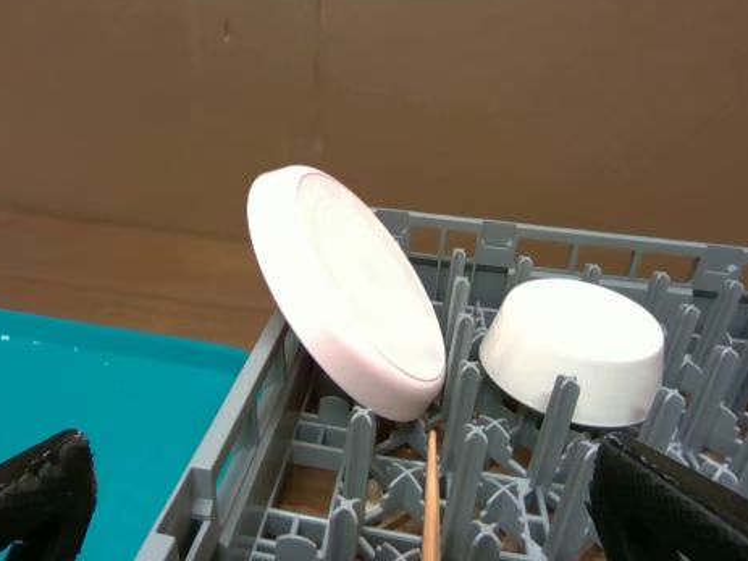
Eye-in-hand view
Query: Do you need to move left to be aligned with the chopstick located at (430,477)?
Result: No.
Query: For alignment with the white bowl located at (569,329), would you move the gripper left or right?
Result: Right, that's it.
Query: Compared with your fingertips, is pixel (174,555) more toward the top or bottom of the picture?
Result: Pixel (174,555) is nearer the bottom of the picture than the fingertips.
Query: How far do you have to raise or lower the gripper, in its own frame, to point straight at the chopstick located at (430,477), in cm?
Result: The gripper's vertical error to the chopstick located at (430,477), expressed in its own frame, is 15 centimeters down.
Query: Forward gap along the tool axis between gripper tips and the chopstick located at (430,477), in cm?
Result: About 14 centimeters along the axis.
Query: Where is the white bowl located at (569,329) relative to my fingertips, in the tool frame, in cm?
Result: You'd move 13 centimeters to the right, 9 centimeters down and 20 centimeters forward.
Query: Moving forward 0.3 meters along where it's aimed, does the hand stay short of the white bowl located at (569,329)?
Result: No.
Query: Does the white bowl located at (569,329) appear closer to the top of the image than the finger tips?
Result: Yes.
